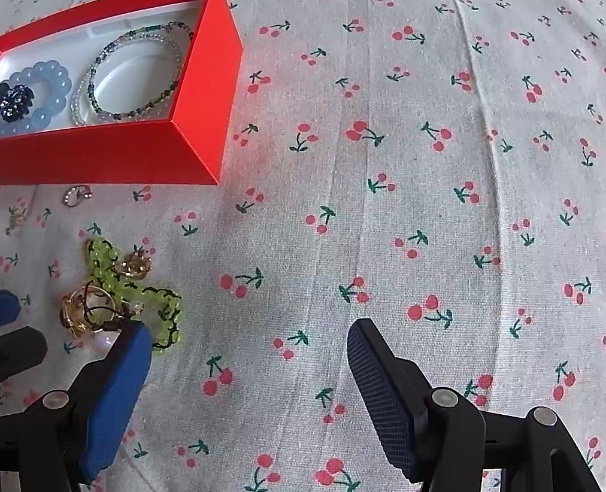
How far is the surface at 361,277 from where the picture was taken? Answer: 0.149 metres.
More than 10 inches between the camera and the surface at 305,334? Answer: No.
